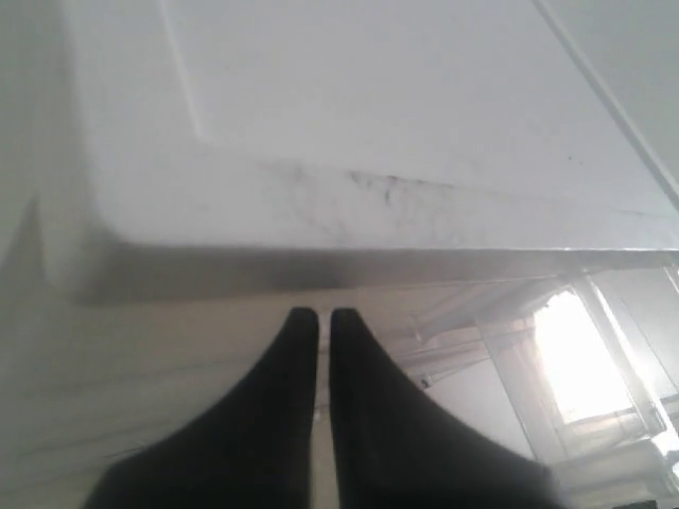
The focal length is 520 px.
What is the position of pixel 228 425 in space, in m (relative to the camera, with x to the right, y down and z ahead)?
(-0.014, 0.025, 0.069)

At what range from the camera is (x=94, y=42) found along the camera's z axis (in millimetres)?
74

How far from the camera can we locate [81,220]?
0.061 m

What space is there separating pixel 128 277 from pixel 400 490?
4.0 cm

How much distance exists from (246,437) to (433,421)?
0.083ft

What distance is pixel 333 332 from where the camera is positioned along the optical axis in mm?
105

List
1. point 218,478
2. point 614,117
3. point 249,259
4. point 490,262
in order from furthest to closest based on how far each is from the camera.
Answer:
point 614,117
point 490,262
point 249,259
point 218,478

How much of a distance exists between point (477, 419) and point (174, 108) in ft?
1.477

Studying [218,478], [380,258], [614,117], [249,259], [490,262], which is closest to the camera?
[218,478]

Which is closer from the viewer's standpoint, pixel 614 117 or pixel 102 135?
pixel 102 135

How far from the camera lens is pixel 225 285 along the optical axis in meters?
0.079

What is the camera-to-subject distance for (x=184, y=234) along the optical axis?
0.219 feet

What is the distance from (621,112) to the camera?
33.8cm

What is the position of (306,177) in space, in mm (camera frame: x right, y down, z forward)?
(-5, -9, 89)

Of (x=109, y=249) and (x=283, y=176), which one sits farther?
(x=283, y=176)

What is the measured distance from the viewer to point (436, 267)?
0.116m

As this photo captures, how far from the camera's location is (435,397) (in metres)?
0.446

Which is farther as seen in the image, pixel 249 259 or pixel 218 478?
pixel 249 259

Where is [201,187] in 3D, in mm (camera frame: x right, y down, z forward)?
(-19, -6, 72)

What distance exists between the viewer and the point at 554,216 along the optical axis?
15.7 centimetres

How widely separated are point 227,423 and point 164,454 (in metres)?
0.010

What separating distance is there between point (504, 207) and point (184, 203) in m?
0.093
